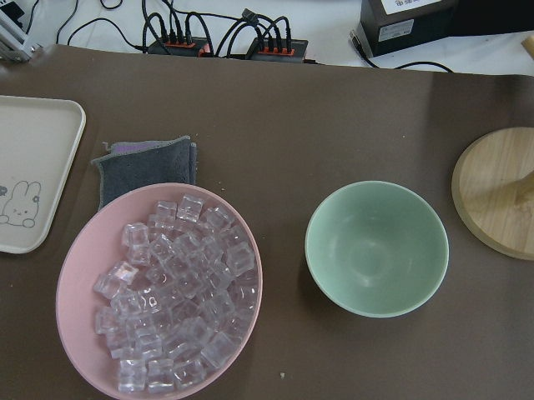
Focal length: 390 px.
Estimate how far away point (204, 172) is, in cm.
48.9
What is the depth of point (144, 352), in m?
0.366
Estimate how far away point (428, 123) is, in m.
0.463
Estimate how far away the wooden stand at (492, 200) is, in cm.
44.1
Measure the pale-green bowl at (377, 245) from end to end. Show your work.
Actual size ≈ 13.3 cm
Edge pixels: (305, 249), (447, 249)
Size in the image = 447 - 305 = 142 px
